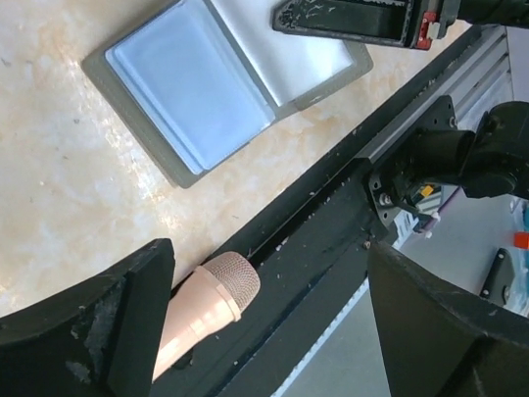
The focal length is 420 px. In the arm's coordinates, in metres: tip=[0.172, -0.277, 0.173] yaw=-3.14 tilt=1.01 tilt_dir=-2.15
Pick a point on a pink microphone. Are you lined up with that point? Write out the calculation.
Pink microphone: pixel (216, 295)
Spot straight below the gripper: (100, 211)
Offset right in the image ≈ 0.069 m
Offset up in the image ≈ -0.061 m
Image right, in the arm's axes = (cos(yaw), sin(yaw)) = (cos(-3.14), sin(-3.14)) = (-1.000, -0.002)
Image up, in the arm's axes = (-sin(yaw), cos(yaw)) = (0.002, -1.000)
Move = offset right * image right + offset up * image up = 0.069 * (-1.000, -0.002) + (-0.061) * (0.002, -1.000) = (-0.069, 0.061) m
Target = tip + move = (0.172, -0.277) + (-0.069, 0.061) = (0.103, -0.216) m
Distance to move = sqrt((-0.069)^2 + 0.061^2) = 0.092 m
Lined up (within 0.02 m)? 0.092 >= 0.02, so no
